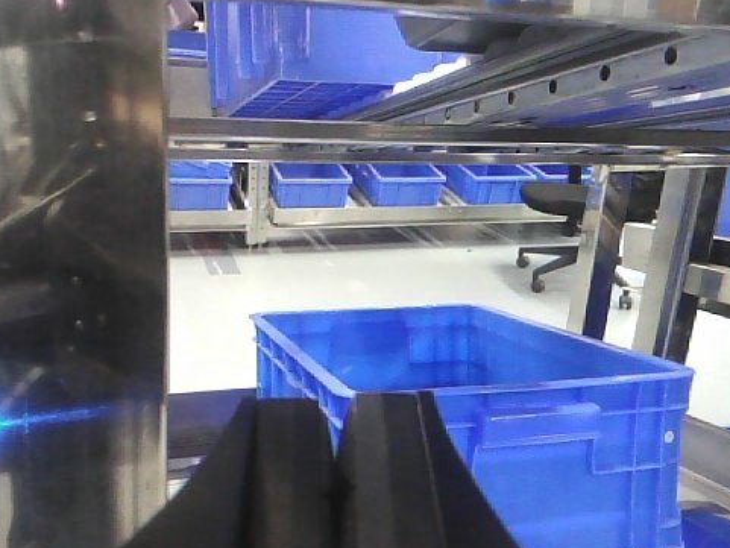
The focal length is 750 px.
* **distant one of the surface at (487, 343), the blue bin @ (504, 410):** the surface at (487, 343)
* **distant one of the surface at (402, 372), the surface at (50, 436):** the surface at (402, 372)
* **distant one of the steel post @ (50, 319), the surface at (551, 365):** the surface at (551, 365)
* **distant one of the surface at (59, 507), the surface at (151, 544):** the surface at (59, 507)
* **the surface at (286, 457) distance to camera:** 10.2 cm
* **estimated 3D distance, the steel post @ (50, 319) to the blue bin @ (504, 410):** 50.1 cm
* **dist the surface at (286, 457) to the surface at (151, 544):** 2.5 cm
